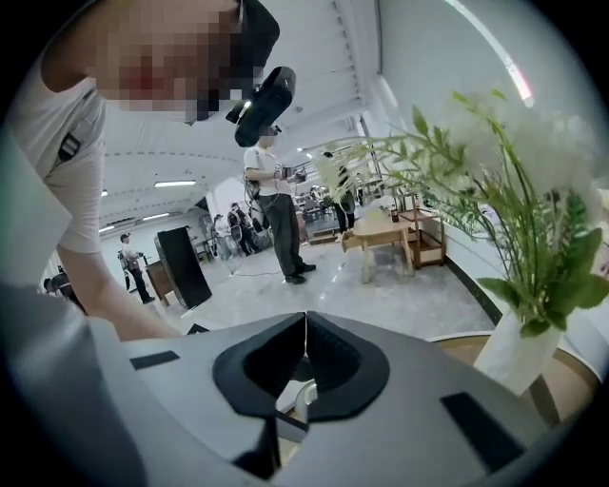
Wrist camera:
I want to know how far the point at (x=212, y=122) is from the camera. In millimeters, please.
The point at (x=212, y=122) sits about 1908 mm away.
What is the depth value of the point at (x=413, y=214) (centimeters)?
Approximately 124.2 cm.
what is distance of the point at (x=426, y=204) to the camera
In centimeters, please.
The point at (x=426, y=204) sits about 88.3 cm away.
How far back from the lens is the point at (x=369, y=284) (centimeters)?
117.8 cm.
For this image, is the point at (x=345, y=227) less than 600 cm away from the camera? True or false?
true
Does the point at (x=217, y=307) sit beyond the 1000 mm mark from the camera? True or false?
true
